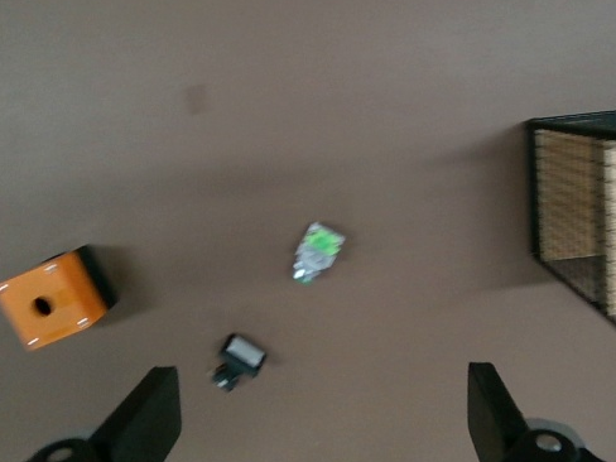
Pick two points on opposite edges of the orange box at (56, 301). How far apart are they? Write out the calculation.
Physical span ≈ 7.7 cm
Edge pixels: (39, 265), (71, 334)
Span in pixels = √((71 - 39)² + (334 - 265)²) = 76 px
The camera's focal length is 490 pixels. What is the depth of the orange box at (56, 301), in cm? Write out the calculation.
Depth = focal length × physical span / span in pixels = 490 × 7.7 / 76 = 49.6 cm
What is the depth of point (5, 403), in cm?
58.6
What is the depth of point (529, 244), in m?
0.558
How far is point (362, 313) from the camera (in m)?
0.570
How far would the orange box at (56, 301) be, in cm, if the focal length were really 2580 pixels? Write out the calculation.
Depth = focal length × physical span / span in pixels = 2580 × 7.7 / 76 = 261.4 cm
